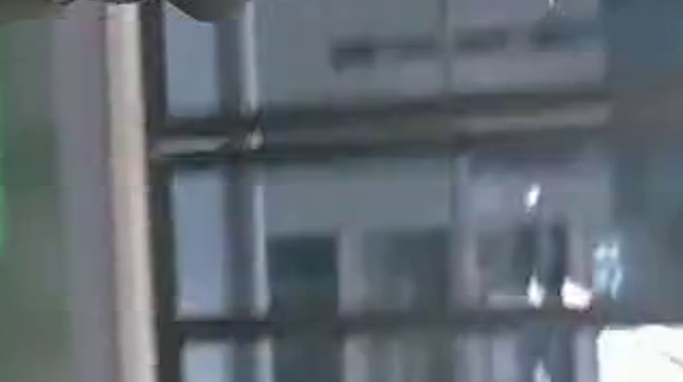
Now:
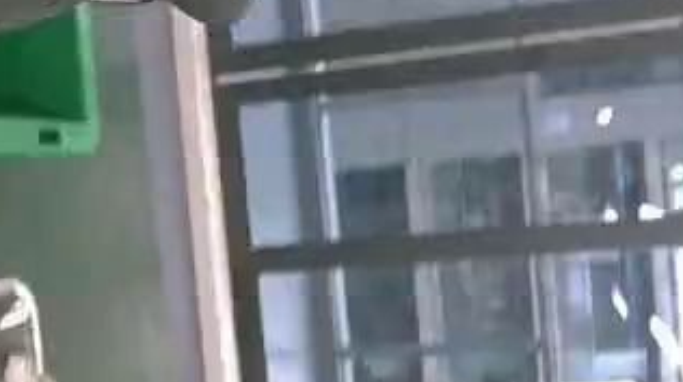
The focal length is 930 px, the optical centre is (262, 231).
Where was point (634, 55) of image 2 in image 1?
[561, 142]
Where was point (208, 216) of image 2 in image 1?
[136, 284]
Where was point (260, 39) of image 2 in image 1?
[196, 113]
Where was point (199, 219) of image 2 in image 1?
[129, 282]
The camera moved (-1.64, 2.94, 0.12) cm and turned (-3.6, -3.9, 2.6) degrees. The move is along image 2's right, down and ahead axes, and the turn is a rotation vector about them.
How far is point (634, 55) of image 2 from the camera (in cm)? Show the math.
Match in image 1: (561, 142)
Lens distortion: small
With the camera's turn undone = (561, 142) rotated by (3.6, 3.9, -2.6) degrees = (630, 64)
Parallax in y = 64 - 55 = 9 px, too small to triangulate
Depth ≈ 258.5 cm
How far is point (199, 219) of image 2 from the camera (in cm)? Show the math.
Match in image 1: (129, 282)
Lens distortion: small
With the camera's turn undone = (129, 282) rotated by (3.6, 3.9, -2.6) degrees = (194, 228)
Parallax in y = 228 - 219 = 9 px, too small to triangulate
Depth ≈ 314.4 cm
